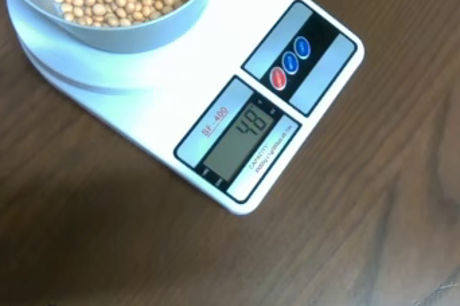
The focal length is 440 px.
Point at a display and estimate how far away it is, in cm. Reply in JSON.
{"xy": [250, 125], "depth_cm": 28.2}
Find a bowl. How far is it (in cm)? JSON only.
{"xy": [145, 32], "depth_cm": 22.9}
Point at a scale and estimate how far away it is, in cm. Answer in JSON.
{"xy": [218, 99], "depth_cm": 28.0}
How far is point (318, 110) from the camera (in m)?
0.294
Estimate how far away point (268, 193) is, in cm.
29.2
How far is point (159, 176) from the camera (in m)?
0.286
